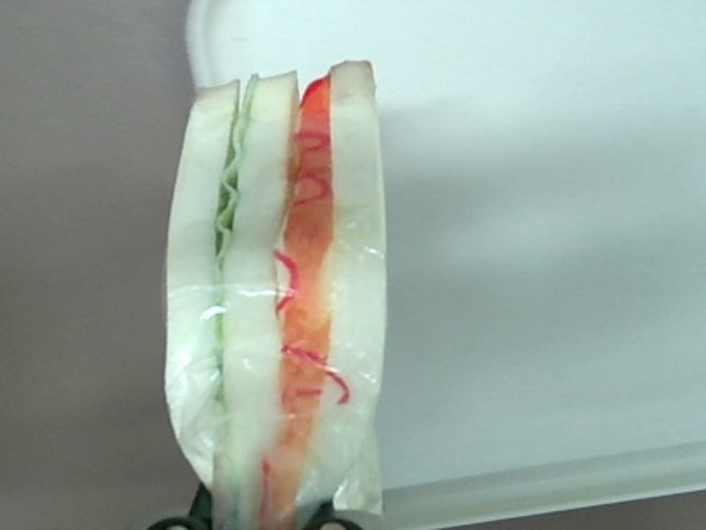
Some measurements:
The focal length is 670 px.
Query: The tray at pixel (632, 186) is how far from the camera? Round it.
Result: 29 centimeters
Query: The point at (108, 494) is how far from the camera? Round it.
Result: 32 centimeters
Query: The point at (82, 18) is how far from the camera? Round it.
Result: 26 centimeters
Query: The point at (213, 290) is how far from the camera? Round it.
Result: 14 centimeters
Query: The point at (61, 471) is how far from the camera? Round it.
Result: 32 centimeters
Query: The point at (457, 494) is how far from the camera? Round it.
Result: 33 centimeters
